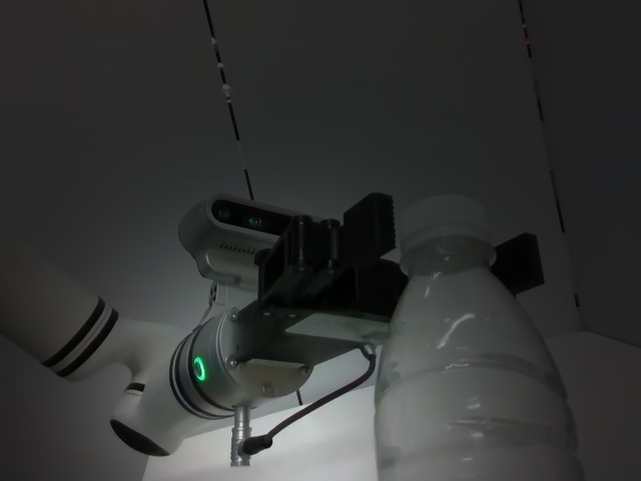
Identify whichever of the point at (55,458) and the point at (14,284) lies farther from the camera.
the point at (55,458)

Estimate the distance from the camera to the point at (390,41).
about 0.78m

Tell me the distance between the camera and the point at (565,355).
about 0.76m

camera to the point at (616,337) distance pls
about 0.77m

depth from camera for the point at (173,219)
about 0.76m

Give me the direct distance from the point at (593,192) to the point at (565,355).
about 0.20m

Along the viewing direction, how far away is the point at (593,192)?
about 0.74m

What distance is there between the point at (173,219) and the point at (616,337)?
about 0.58m

